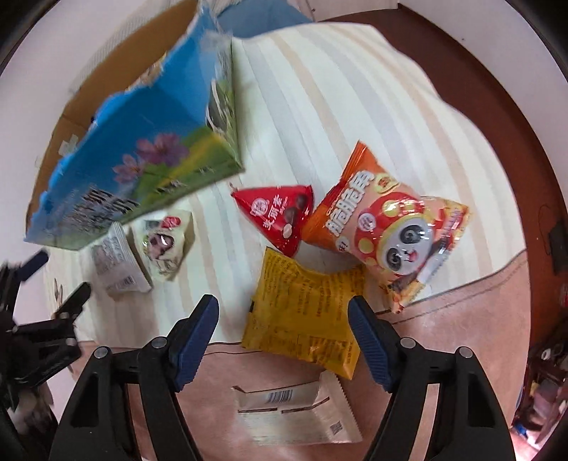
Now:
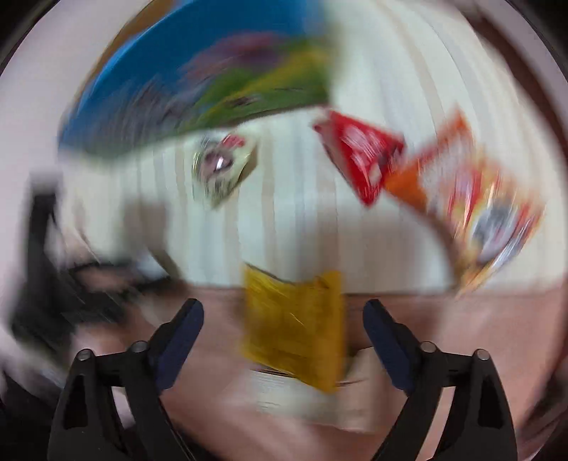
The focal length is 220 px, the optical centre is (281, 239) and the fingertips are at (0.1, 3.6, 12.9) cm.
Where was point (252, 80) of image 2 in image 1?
[173, 168]
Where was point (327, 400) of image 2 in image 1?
[308, 422]
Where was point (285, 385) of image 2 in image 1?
[268, 418]
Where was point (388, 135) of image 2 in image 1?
[293, 191]
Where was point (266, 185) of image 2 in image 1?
[205, 256]
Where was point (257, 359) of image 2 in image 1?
[241, 402]
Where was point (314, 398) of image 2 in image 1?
[297, 422]
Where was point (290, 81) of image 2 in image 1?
[203, 162]
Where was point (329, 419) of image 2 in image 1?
[316, 438]
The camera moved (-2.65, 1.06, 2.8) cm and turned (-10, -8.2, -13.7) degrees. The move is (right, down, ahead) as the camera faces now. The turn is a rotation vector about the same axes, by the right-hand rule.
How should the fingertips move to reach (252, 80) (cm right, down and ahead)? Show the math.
In image 1: (173, 168)
Lens distortion: too large to triangulate
Depth by eye ≈ 11.5 cm
Right of the camera ≈ -1.9 cm
Down from the camera ≈ -10.4 cm
From the fingertips = (right, down, depth) − fingertips = (-1.9, -10.4, 11.5) − (0.1, 3.6, 12.9) = (-2.0, -14.0, -1.4) cm
Between the fingers? no
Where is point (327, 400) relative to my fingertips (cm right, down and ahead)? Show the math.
In image 1: (308, 422)
Lens distortion: too large to triangulate
Depth by eye ≈ 13.0 cm
Right of the camera ≈ 3.5 cm
Down from the camera ≈ 12.3 cm
From the fingertips = (right, down, depth) − fingertips = (3.5, 12.3, 13.0) − (0.1, 3.6, 12.9) = (3.4, 8.7, 0.1) cm
Between the fingers? no
